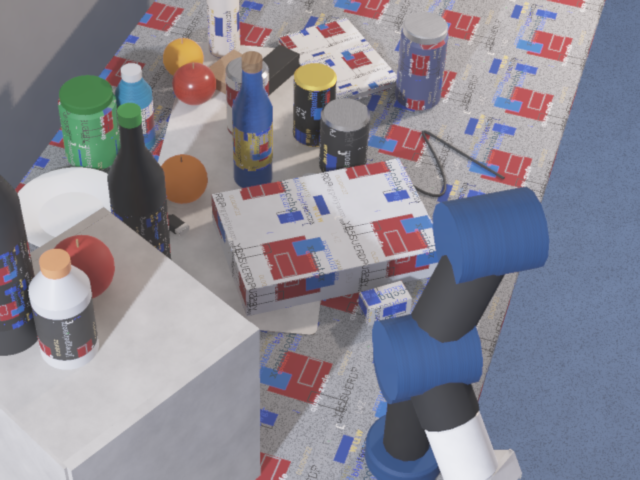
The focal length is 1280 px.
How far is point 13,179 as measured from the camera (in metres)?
2.302

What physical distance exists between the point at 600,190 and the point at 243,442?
72.34 inches

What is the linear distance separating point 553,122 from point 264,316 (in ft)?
2.052

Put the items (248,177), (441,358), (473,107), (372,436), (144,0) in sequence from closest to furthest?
(441,358)
(372,436)
(248,177)
(473,107)
(144,0)

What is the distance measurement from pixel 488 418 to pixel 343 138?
96.7 cm

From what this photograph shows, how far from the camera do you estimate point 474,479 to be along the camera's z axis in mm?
1206

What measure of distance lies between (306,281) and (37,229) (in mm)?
415

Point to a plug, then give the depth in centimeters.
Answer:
(177, 225), 186.8 centimeters

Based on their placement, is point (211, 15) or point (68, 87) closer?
point (68, 87)

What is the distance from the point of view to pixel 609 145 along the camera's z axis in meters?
3.248

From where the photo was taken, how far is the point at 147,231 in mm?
1711

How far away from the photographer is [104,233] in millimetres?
1480

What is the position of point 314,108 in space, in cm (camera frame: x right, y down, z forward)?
(-0.8, -20.1, 195.3)

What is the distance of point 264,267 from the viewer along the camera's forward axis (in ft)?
5.771

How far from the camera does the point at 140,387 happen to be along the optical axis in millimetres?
1328

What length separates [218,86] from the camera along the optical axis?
2096 mm

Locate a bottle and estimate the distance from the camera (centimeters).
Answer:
[63,312], 127.6 centimeters

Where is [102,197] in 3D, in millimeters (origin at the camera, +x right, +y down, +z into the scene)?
(-326, -64, 1915)

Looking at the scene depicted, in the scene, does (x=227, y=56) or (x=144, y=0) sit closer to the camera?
(x=227, y=56)
